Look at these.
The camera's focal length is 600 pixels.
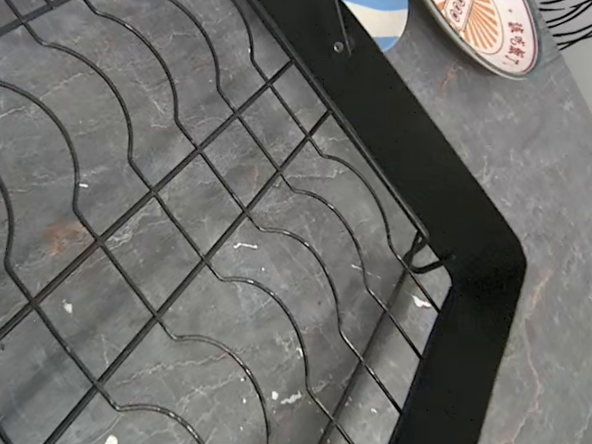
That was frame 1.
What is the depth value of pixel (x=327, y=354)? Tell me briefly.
It's 0.32 meters away.
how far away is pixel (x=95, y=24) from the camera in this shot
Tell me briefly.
0.28 meters from the camera.
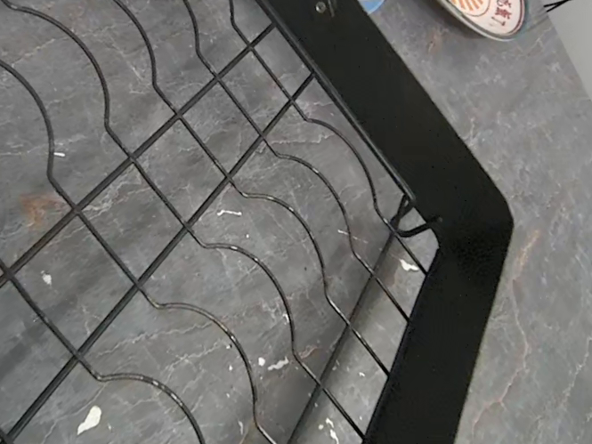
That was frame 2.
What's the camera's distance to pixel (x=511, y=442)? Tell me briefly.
Roughly 0.40 meters from the viewpoint.
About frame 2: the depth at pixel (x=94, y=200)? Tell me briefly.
It's roughly 0.25 meters from the lens.
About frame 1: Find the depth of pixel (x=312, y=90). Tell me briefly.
It's 0.35 meters away.
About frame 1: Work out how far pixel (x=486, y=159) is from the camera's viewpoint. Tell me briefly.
Depth: 0.51 meters.
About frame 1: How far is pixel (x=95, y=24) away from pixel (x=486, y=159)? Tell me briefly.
My estimate is 0.34 meters.
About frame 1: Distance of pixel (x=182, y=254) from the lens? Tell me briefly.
Maybe 0.28 meters.
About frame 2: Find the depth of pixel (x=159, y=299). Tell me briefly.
Close to 0.26 meters.
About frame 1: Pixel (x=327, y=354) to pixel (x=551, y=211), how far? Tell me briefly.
My estimate is 0.32 meters.
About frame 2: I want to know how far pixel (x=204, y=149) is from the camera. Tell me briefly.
About 0.29 meters.
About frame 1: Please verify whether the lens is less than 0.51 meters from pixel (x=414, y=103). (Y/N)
Y
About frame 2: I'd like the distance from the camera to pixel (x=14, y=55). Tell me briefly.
It's 0.24 meters away.
